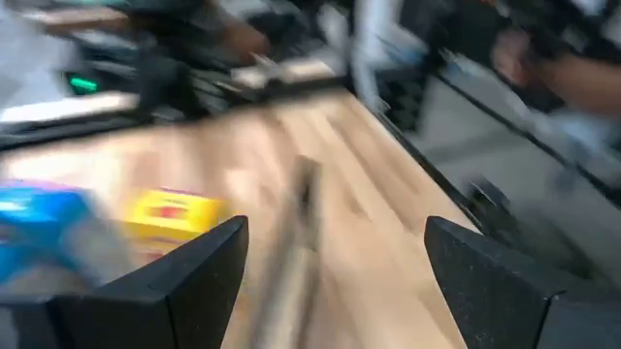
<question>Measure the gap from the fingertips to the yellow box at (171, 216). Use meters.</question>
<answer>~0.246 m.</answer>
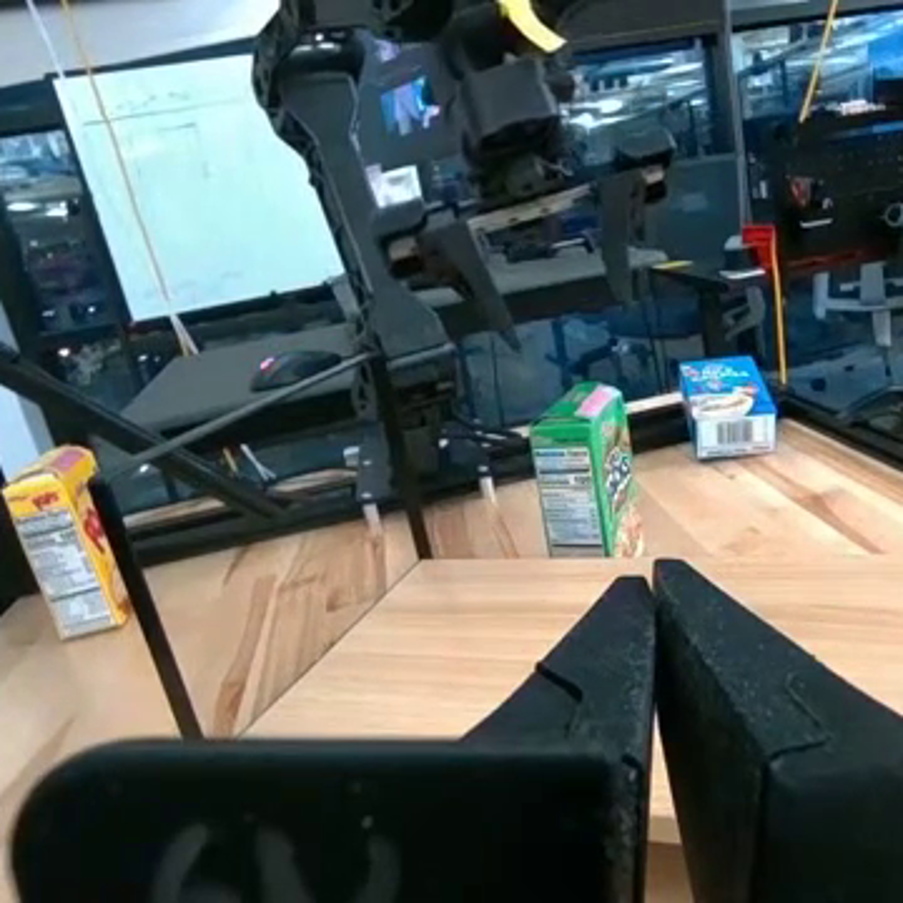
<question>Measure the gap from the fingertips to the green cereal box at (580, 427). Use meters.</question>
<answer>~0.386 m.</answer>
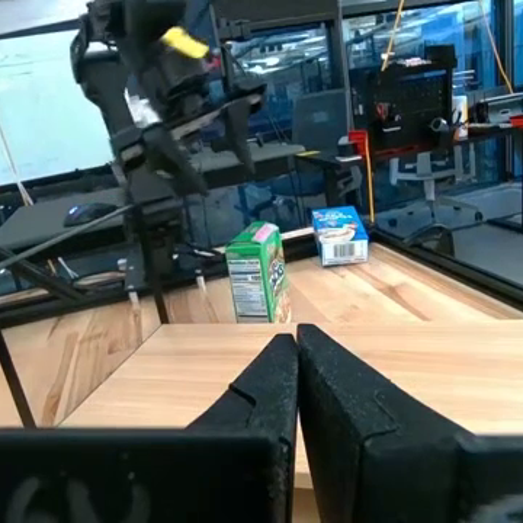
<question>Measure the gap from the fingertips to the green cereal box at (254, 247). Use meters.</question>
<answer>~0.387 m.</answer>
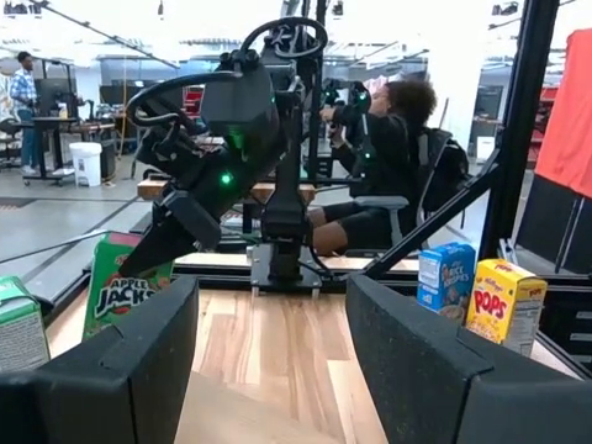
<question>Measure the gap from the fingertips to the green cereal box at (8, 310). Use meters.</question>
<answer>~0.280 m.</answer>
